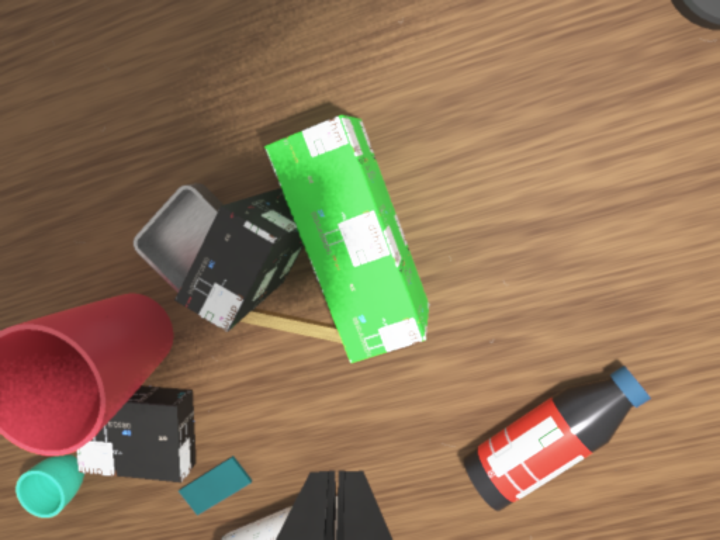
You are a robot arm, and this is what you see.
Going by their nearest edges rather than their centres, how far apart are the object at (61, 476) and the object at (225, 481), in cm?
9 cm.
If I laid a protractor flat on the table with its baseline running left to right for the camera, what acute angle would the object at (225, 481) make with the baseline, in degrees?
36 degrees.
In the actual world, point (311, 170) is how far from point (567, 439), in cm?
27 cm.
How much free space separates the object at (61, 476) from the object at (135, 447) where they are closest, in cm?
2 cm.
